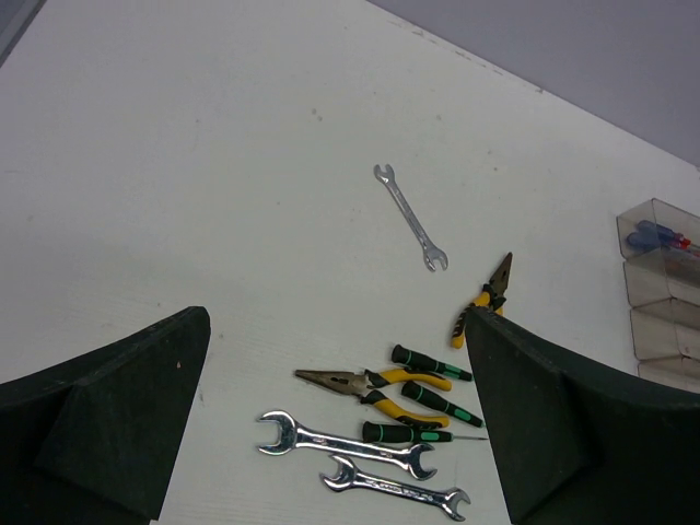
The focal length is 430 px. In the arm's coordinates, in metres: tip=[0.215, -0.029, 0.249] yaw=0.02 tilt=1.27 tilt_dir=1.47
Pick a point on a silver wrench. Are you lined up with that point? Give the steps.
Silver wrench: pixel (348, 478)
Spot straight below the gripper: (244, 385)
Error right in the image ≈ 0.098 m
Error up in the image ≈ -0.080 m
Image right, in the arm's axes = (cos(yaw), sin(yaw)) = (cos(0.02), sin(0.02)) = (1.000, 0.020)
Image up, in the arm's axes = (-sin(yaw), cos(yaw)) = (-0.020, 1.000)
Move = error right × image right + error up × image up = 0.098 × (1.000, 0.020) + (-0.080) × (-0.020, 1.000) = (0.100, -0.078) m
Target = tip + move = (0.215, -0.029) + (0.100, -0.078) = (0.315, -0.107) m
Length of the move = √(0.100² + (-0.078)²) = 0.127 m
Lined up (within 0.02 m)? 0.127 ≥ 0.02, so no
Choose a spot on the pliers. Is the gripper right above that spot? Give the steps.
Pliers: pixel (363, 385)
Spot straight below the gripper: (244, 385)
Error right in the image ≈ 0.112 m
Error up in the image ≈ 0.003 m
Image right, in the arm's axes = (cos(yaw), sin(yaw)) = (cos(0.02), sin(0.02)) = (1.000, 0.020)
Image up, in the arm's axes = (-sin(yaw), cos(yaw)) = (-0.020, 1.000)
Move = error right × image right + error up × image up = 0.112 × (1.000, 0.020) + 0.003 × (-0.020, 1.000) = (0.112, 0.005) m
Target = tip + move = (0.215, -0.029) + (0.112, 0.005) = (0.327, -0.024) m
Length of the move = √(0.112² + 0.005²) = 0.112 m
Lined up (within 0.02 m)? 0.112 ≥ 0.02, so no
